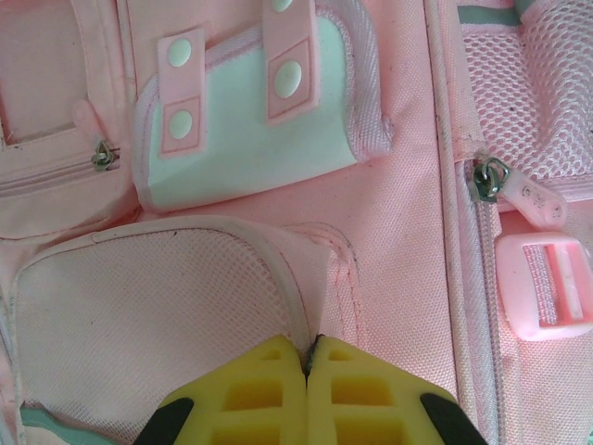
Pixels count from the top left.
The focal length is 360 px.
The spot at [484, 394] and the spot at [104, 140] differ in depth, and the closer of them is the spot at [484, 394].
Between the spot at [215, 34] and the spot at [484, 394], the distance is one hundred sixty-two millimetres.
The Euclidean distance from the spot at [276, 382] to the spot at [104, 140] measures one hundred thirty-eight millimetres.
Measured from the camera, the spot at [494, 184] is one hundred fourteen millimetres away.
